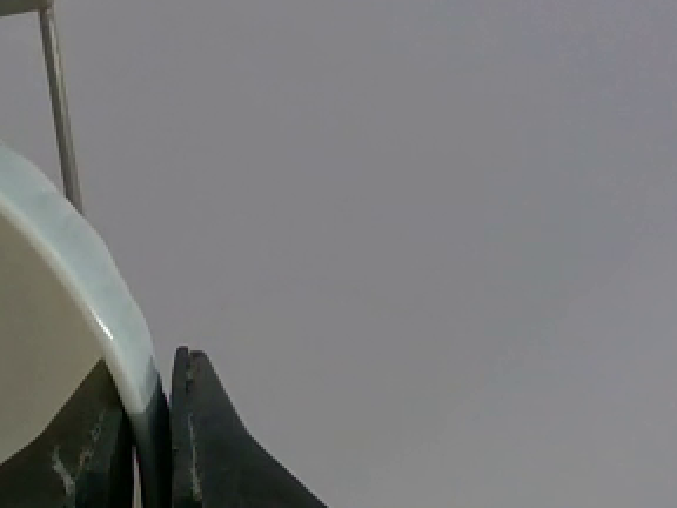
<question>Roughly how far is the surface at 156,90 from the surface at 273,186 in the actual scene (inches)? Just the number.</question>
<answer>2.8</answer>
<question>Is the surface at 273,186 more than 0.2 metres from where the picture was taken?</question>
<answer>Yep.</answer>
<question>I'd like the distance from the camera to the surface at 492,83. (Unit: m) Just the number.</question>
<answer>0.421</answer>
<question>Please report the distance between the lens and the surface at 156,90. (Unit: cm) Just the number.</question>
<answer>43.2</answer>
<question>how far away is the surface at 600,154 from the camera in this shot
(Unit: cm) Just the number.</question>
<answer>42.2</answer>
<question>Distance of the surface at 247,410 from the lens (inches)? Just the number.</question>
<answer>18.3</answer>
